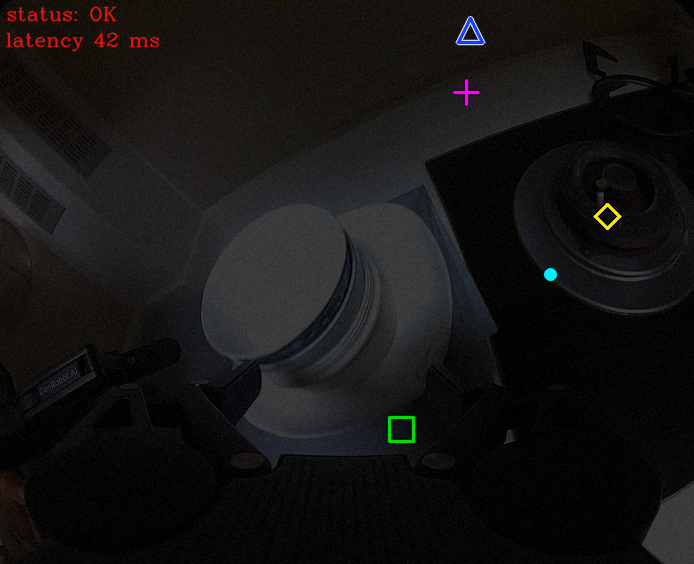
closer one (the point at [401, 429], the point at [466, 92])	point at [401, 429]
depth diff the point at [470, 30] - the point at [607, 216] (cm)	12
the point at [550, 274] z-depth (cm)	22
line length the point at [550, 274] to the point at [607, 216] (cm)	7
